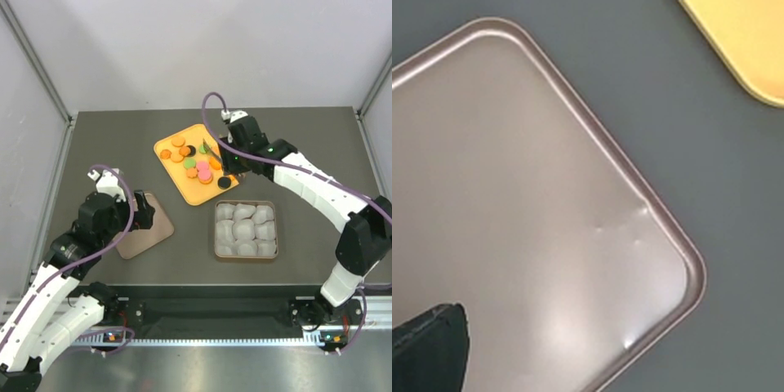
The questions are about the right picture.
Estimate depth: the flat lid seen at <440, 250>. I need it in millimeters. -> The distance from the camera to the flat lid seen at <440, 250> is 330 millimeters.
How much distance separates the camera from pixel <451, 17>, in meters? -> The estimated depth of pixel <451, 17> from the camera is 0.357 meters.
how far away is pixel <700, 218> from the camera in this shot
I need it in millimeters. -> Looking through the camera, pixel <700, 218> is about 354 millimeters away.
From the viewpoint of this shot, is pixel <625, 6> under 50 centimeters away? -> Yes
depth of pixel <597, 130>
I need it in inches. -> Pixel <597, 130> is at a depth of 13.9 inches.
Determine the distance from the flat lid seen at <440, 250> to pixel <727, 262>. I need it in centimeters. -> The Euclidean distance from the flat lid seen at <440, 250> to pixel <727, 262> measures 14.9 centimeters.
